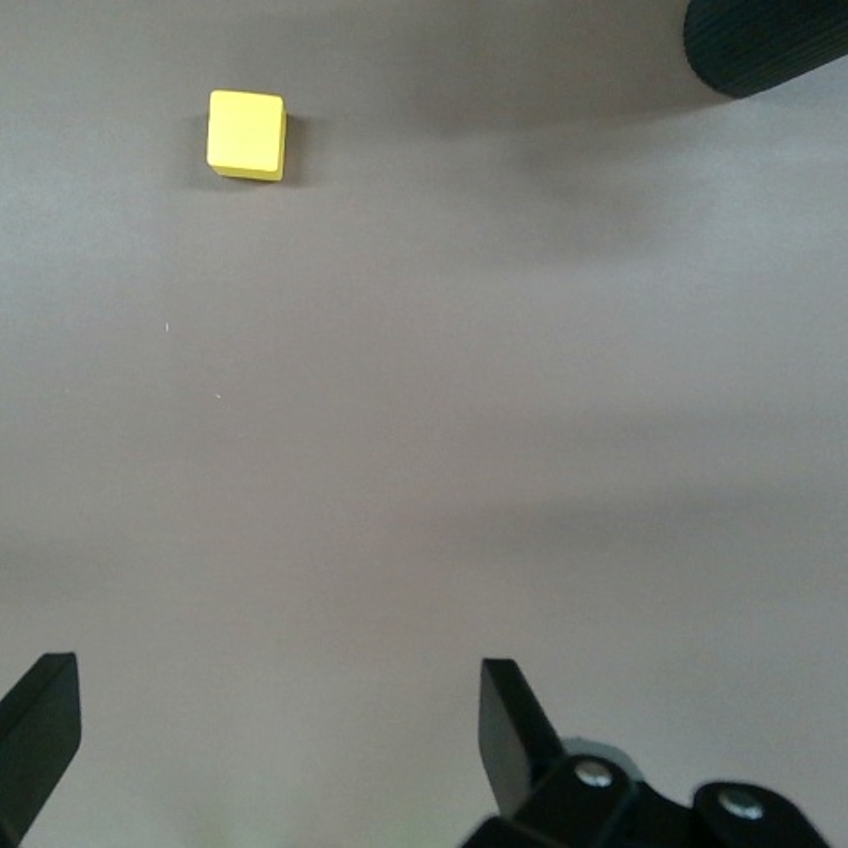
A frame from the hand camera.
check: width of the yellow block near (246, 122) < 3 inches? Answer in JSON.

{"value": true}

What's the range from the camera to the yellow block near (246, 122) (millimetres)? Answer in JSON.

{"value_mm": 470}

